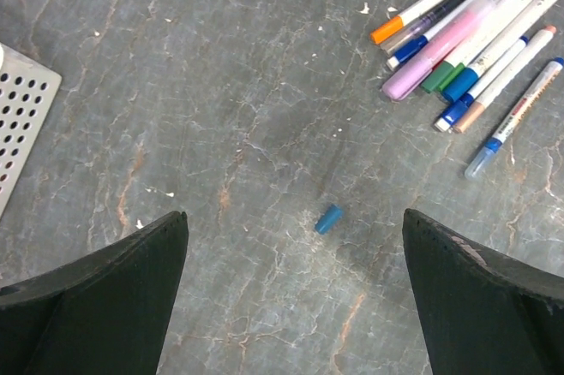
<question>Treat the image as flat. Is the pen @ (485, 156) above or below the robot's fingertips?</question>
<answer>Above.</answer>
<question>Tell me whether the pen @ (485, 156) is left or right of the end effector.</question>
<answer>Right.</answer>
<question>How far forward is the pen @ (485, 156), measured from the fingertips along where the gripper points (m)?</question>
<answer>About 0.143 m.</answer>
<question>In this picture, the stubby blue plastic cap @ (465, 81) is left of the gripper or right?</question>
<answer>Right.</answer>
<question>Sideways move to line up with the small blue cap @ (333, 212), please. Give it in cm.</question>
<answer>Right 3.7 cm.</answer>
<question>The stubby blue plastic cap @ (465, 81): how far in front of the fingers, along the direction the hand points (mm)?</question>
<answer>About 192 mm.</answer>
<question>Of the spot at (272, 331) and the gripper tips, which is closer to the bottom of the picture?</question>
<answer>The spot at (272, 331).</answer>
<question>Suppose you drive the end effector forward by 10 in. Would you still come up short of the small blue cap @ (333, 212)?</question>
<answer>Nope.</answer>
